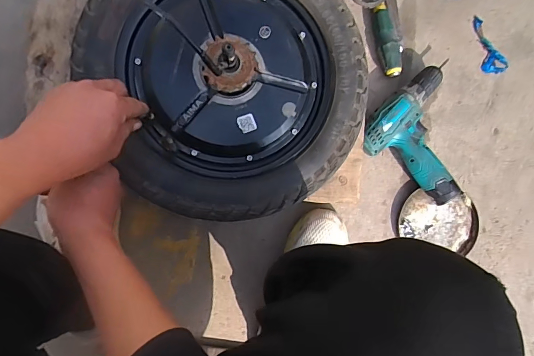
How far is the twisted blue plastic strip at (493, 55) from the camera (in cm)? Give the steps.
Endpoints: (473, 16), (505, 70)
True span ≈ 11.3 cm
Span in the image = √((505 − 473)² + (70 − 16)²) = 63 px
Focal length ≈ 380 px
Depth = focal length × true span / span in the image = 380 × 11.3 / 63 = 68.2 cm
